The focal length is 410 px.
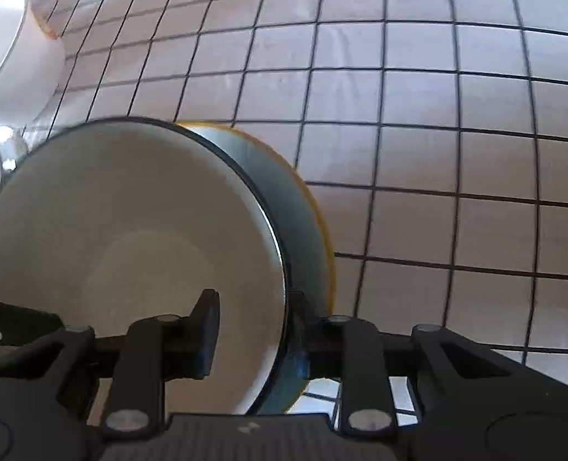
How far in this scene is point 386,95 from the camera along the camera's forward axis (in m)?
0.240

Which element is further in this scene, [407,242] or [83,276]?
[407,242]

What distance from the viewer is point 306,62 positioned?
0.859 ft

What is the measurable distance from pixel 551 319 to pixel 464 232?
2.70 inches

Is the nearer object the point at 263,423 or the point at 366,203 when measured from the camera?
the point at 263,423

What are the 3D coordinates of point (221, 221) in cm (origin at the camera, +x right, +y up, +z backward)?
(-2.3, 0.3, -15.1)

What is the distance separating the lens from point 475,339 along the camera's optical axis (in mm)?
194

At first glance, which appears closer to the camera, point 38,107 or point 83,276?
point 83,276

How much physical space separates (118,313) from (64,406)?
106mm

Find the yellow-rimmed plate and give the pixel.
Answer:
[315,229]

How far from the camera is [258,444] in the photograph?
54mm

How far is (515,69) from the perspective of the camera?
0.215 metres

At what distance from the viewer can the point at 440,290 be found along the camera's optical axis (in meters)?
0.206

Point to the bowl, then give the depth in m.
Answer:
(123, 239), 0.170 m

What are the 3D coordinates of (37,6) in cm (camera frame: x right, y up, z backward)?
(-30.4, 28.0, -40.1)

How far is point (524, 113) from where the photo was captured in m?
0.209

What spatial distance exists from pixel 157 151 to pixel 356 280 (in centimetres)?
12.7

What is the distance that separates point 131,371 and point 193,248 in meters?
0.094

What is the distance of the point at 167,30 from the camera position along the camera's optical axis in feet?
1.024
